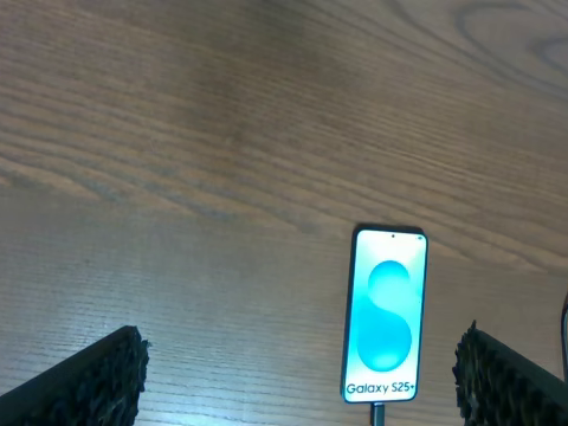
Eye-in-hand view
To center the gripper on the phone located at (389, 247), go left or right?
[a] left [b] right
[b] right
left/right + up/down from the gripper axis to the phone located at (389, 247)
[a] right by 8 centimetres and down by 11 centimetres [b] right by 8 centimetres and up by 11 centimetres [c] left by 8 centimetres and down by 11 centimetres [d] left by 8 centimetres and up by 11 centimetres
[a] right by 8 centimetres and down by 11 centimetres
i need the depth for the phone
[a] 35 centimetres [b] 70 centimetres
[a] 35 centimetres
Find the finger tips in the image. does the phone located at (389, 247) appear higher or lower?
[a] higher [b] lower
[a] higher
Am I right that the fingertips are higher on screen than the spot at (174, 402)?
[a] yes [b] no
[a] yes
